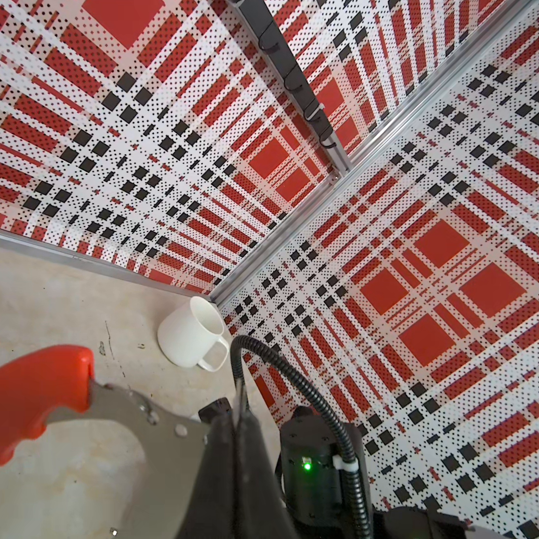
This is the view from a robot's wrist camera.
Compared with the white mug, does the red segment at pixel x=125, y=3 have more room between it and the photo's bottom edge? Answer: yes
Which of the red segment or the white mug leaves more empty space between itself and the bottom of the image? Answer: the red segment
Which side border of the image, right or left, has more space between it and the red segment? Answer: right
